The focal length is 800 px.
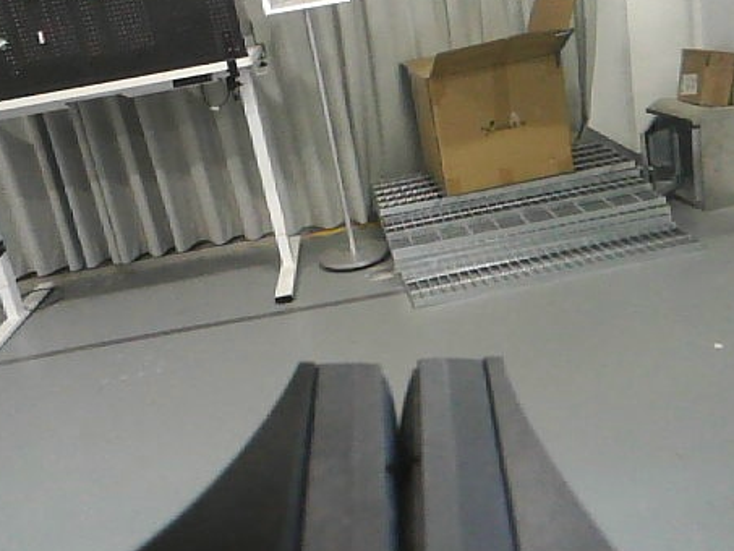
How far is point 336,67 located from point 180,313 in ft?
3.757

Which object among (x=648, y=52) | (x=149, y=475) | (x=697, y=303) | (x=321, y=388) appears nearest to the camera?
(x=321, y=388)

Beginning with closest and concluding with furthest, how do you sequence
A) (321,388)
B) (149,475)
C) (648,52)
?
(321,388) → (149,475) → (648,52)

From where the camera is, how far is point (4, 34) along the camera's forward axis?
248.9 cm

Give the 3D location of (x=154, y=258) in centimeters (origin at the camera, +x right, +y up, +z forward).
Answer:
(-88.7, 7.4, 341.0)

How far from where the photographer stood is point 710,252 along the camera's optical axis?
2528 mm

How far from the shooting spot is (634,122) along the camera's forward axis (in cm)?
330.9

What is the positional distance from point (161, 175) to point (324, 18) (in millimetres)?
916

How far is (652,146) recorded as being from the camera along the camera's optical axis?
295.0 centimetres

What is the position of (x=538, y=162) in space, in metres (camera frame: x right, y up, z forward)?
(0.616, 0.403, 2.830)

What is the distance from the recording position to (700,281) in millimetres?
2350

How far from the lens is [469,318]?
2388 millimetres

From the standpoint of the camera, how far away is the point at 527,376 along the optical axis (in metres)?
2.020

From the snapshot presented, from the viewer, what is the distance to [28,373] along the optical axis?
259.0cm

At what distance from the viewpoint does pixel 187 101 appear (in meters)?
3.184

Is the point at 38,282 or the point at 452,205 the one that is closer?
the point at 452,205

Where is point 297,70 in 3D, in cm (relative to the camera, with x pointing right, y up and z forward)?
(-28.2, 82.8, 320.0)

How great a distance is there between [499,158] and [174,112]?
1329mm

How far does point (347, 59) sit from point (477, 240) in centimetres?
105.2

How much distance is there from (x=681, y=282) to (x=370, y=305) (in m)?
0.955

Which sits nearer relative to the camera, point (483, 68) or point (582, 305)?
point (582, 305)

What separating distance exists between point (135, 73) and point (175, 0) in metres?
0.264

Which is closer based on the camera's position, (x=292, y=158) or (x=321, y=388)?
(x=321, y=388)
